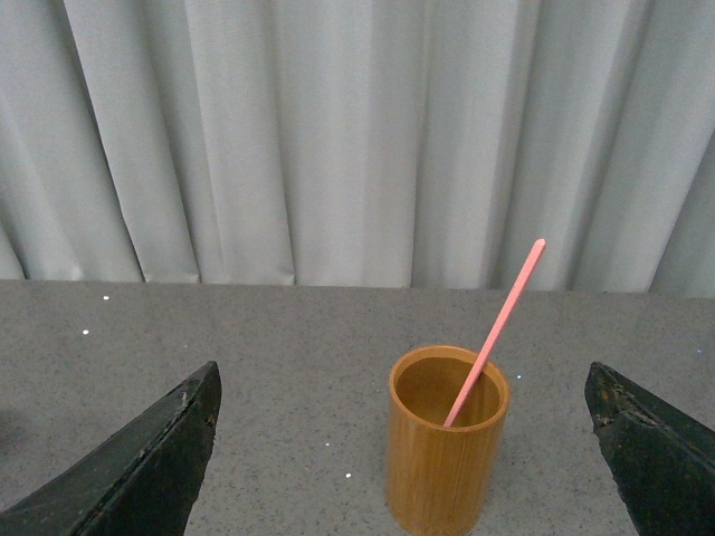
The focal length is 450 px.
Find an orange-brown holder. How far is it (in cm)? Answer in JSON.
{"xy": [446, 437], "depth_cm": 28.2}
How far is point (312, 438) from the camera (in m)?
0.423
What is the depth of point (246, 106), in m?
0.515
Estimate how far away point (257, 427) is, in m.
0.435
